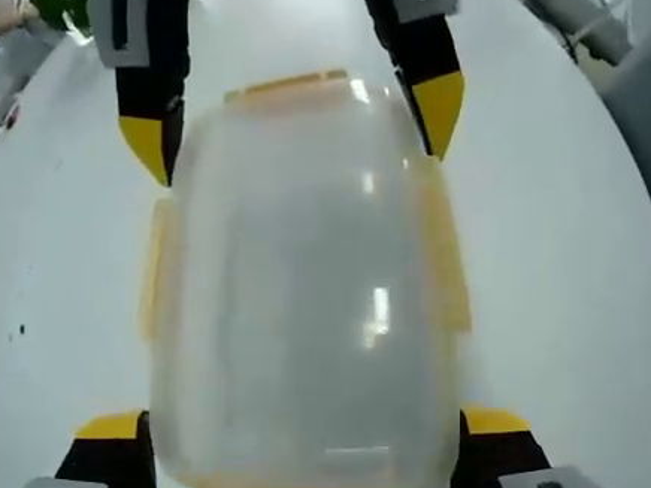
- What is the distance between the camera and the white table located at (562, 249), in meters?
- About 0.156 m from the camera.
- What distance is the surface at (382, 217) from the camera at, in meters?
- 0.194 m or so.
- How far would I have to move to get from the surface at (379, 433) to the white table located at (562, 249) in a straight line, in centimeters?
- 15.3 cm
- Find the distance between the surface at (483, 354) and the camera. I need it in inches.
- 5.7 in, roughly.
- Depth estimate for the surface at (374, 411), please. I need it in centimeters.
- Looks like 14.9 cm.
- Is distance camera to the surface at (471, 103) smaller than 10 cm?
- No
